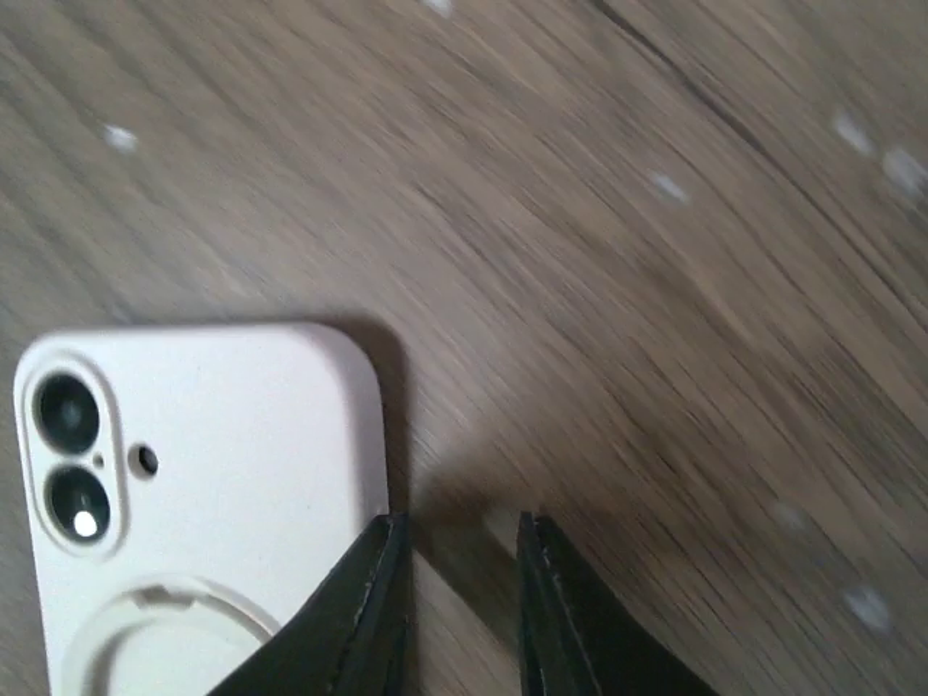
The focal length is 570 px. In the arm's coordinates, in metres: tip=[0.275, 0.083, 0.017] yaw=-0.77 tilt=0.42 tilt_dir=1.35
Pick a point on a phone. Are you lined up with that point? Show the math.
Phone: at (205, 464)
Going straight down, the gripper lands at: (478, 536)
Offset right in the picture ≈ -0.049 m
Offset up in the picture ≈ 0.013 m
Picture right, in the arm's axes = (cos(yaw), sin(yaw)) = (cos(-0.77), sin(-0.77)) = (0.718, -0.696)
Picture up, in the arm's axes = (-sin(yaw), cos(yaw)) = (0.696, 0.718)
Move = offset right * picture right + offset up * picture up = -0.049 * (0.718, -0.696) + 0.013 * (0.696, 0.718) = (-0.026, 0.043) m
Goal = tip + move = (0.275, 0.083) + (-0.026, 0.043) = (0.249, 0.126) m
Distance to move = sqrt((-0.026)^2 + 0.043^2) = 0.050 m
Lined up (within 0.02 m)? 0.050 >= 0.02, so no
